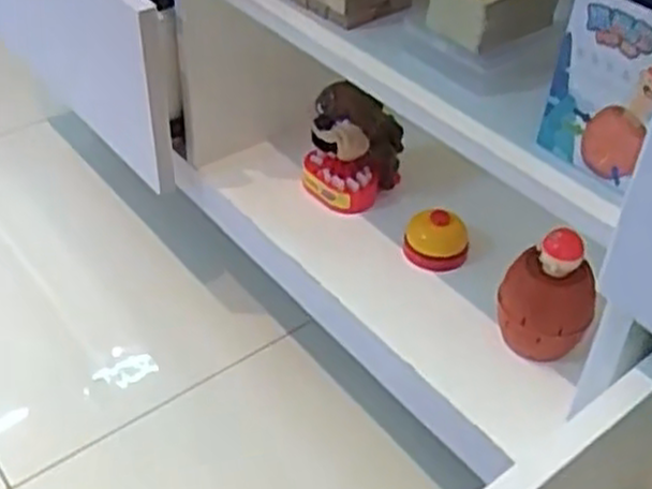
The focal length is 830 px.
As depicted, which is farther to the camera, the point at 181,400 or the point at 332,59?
the point at 181,400

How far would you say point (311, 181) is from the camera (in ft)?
2.843

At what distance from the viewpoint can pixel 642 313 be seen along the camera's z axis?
0.499 meters

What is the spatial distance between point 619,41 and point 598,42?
0.012 metres

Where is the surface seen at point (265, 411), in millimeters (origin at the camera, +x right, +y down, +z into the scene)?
(-66, 181, 912)

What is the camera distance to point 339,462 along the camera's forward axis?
2.938ft

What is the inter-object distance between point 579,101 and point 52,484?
0.641 m

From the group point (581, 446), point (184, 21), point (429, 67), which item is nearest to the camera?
point (581, 446)

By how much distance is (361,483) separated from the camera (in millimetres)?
892

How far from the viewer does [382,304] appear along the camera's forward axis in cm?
80.4

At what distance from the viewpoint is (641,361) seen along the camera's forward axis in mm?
508

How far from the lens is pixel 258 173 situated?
917 millimetres

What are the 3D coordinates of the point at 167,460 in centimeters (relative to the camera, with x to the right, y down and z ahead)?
(-16.7, 22.8, 88.8)

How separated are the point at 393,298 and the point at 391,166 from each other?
14.3 centimetres

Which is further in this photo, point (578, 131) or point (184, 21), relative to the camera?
point (184, 21)

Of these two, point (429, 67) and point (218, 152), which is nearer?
point (429, 67)

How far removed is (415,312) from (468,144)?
24.7 cm

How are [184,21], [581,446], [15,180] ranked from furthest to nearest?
[15,180] > [184,21] > [581,446]

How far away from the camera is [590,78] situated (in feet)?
1.671

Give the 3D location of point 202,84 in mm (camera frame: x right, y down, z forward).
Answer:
(-131, -169, 870)

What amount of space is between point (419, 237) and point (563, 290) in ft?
0.543

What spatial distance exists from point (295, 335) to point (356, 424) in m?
0.141

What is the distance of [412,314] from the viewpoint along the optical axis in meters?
0.794
